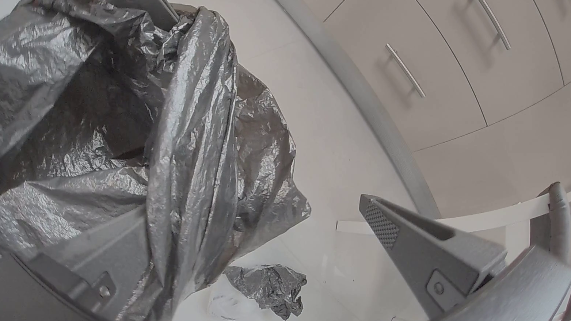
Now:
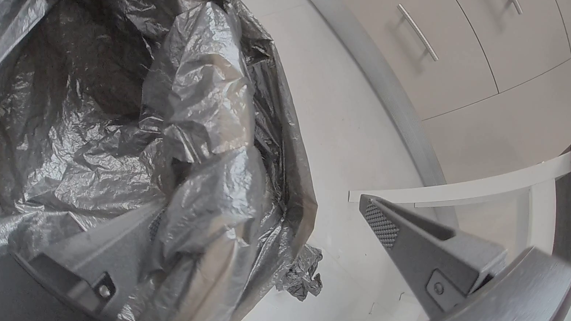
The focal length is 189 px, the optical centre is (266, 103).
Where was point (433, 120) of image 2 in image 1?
[423, 152]
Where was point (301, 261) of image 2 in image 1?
[283, 285]
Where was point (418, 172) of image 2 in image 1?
[413, 201]
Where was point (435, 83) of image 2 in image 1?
[424, 118]
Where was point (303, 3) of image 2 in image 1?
[299, 39]
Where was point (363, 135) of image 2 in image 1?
[353, 167]
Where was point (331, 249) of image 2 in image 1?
[317, 275]
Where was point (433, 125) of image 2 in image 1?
[423, 156]
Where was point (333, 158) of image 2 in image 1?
[321, 190]
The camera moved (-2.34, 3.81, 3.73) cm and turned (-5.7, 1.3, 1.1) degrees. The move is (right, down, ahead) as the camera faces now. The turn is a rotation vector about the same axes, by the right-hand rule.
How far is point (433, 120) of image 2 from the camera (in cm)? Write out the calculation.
Match in image 1: (423, 152)
Lens distortion: too large to triangulate
Depth: about 41.4 cm
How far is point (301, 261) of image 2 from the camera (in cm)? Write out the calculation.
Match in image 1: (283, 285)
Lens distortion: too large to triangulate
Depth: about 21.4 cm
